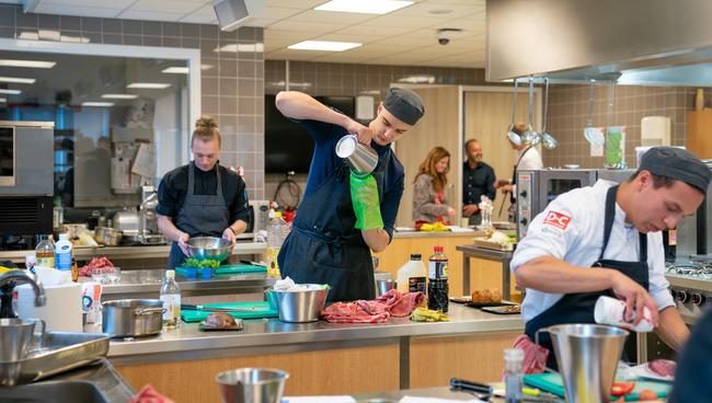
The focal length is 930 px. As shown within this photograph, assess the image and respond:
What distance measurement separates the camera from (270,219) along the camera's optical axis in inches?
308

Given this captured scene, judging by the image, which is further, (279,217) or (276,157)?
(276,157)

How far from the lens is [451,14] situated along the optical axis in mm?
8016

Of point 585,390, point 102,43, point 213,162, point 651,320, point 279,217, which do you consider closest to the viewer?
point 585,390

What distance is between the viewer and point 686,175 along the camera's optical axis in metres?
2.57

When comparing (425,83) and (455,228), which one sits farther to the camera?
(425,83)

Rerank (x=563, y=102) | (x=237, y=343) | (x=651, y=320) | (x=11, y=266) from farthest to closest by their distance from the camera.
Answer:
(x=563, y=102), (x=11, y=266), (x=237, y=343), (x=651, y=320)

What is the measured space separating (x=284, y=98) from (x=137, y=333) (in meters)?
1.17

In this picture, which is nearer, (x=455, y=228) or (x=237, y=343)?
(x=237, y=343)

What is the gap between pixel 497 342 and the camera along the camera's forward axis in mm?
3742

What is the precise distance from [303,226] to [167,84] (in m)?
5.31

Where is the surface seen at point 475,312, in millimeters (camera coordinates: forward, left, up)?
(3875, -501, -464)

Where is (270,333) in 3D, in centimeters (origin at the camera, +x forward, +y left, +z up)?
(338, 31, -48)

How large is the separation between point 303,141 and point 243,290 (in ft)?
22.3

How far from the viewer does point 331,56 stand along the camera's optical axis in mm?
11406

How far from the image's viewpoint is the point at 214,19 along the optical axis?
8336 mm

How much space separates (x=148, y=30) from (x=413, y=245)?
10.2 ft

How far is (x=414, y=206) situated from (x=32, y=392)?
696 cm

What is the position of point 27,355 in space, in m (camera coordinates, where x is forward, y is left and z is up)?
(2.68, 0.95, -0.44)

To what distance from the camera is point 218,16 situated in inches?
219

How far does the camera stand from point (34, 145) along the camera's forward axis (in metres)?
7.02

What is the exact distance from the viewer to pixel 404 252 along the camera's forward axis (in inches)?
335

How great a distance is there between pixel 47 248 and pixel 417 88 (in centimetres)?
838
